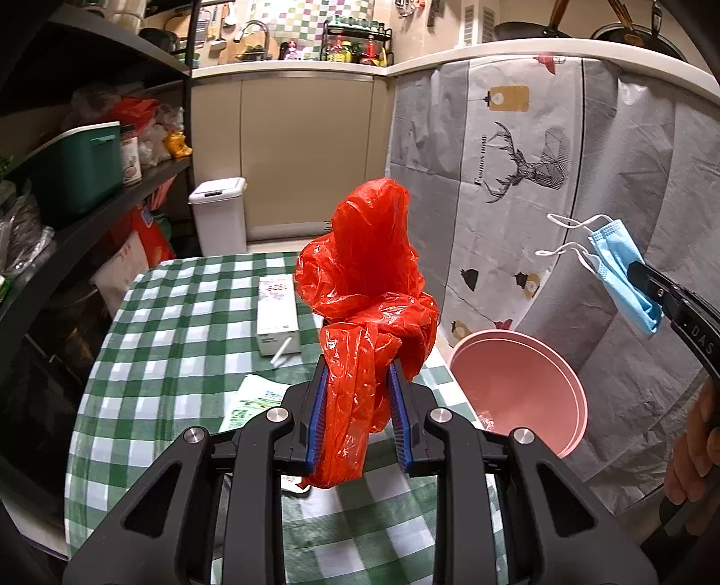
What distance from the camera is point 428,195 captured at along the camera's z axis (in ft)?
2.598

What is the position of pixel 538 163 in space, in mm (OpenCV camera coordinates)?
(342, -250, 408)

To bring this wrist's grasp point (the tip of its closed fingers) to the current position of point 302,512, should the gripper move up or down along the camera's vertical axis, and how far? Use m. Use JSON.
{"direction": "down", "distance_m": 0.146}

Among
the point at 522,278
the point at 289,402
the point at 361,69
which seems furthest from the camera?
the point at 361,69

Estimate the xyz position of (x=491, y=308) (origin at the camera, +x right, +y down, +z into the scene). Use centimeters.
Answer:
(31.6, 3.6, 61.7)

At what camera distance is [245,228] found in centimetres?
115.3

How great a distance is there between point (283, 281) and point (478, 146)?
527 millimetres

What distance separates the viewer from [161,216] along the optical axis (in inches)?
31.75

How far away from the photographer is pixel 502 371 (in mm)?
456

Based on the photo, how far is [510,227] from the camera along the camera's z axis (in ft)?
1.695

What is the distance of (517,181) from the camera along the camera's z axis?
467mm

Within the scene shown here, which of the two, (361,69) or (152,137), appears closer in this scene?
(152,137)

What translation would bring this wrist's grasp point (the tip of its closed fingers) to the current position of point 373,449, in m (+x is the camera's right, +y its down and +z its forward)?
(0.012, 0.112, 0.099)

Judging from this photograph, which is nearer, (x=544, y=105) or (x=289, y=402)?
(x=289, y=402)

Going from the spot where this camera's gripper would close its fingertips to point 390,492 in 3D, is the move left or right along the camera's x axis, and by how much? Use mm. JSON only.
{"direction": "right", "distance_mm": 26}

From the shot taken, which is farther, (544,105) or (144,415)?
(544,105)

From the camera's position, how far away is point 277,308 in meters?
0.330

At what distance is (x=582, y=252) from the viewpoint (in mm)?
327

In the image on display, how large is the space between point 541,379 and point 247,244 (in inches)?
48.06

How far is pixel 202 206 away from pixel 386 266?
912 mm

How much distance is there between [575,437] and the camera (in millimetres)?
260

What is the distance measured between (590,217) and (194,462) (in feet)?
1.687

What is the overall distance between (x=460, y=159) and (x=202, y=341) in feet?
2.224

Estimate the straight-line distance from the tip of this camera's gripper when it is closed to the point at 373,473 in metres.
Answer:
0.149

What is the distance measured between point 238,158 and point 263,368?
0.999 metres

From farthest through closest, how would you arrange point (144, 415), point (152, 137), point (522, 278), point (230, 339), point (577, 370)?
point (152, 137)
point (522, 278)
point (577, 370)
point (230, 339)
point (144, 415)

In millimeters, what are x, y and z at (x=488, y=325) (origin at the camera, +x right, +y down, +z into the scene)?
(319, 80, 636)
